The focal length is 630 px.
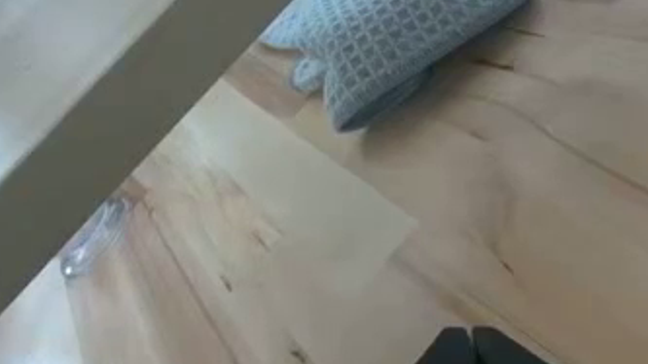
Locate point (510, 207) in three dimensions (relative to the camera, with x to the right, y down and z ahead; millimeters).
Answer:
(70, 9, 229)

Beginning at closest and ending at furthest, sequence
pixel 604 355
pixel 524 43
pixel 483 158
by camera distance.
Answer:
pixel 604 355
pixel 483 158
pixel 524 43

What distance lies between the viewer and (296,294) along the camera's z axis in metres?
0.28

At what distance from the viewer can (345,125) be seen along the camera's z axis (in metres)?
0.32

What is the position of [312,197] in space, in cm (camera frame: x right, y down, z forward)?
(-0.5, 0.8, 32.1)

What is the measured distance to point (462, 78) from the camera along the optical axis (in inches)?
11.86

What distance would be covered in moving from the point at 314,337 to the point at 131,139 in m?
0.17

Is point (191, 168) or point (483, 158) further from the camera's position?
point (191, 168)

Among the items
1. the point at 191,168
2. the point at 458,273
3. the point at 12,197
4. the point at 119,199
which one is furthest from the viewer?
the point at 119,199

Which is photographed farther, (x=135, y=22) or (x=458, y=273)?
(x=458, y=273)

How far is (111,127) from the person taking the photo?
0.321 ft

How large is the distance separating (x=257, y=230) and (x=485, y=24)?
15.3cm

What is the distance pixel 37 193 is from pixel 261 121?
316 mm

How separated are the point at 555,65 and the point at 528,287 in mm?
109

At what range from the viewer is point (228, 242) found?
0.35 meters

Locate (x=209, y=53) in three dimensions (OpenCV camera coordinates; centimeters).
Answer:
(-1.7, -1.9, 9.9)

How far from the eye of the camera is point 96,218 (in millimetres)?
481

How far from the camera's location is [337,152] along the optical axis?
1.085ft

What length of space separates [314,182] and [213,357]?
10.0 centimetres

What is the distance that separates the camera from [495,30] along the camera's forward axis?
30.9 cm

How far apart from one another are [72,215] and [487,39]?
250 millimetres

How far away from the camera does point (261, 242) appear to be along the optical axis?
0.32m

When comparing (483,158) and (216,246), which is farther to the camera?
(216,246)
